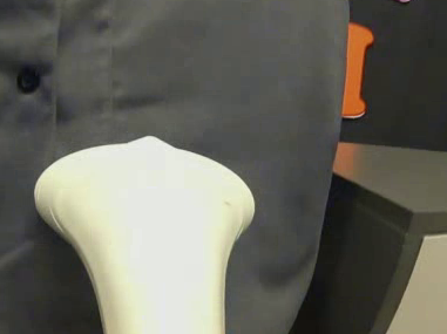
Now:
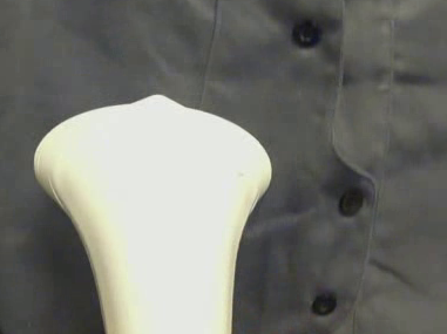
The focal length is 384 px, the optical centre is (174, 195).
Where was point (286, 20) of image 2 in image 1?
[11, 70]
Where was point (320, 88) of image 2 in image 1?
[42, 128]
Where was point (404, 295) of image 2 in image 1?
hidden
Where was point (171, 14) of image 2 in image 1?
out of view
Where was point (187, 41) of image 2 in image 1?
out of view
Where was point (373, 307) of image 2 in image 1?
hidden
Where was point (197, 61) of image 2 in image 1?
out of view
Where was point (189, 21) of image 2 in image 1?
out of view
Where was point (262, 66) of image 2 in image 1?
out of view
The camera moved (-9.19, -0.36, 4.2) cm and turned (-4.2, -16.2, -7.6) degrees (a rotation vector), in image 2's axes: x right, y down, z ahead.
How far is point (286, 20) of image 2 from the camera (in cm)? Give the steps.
In image 1: (11, 70)
Lens distortion: too large to triangulate
Estimated depth ~ 19.3 cm
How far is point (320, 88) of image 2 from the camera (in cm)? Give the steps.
In image 1: (42, 128)
Lens distortion: too large to triangulate
Estimated depth ~ 20.2 cm
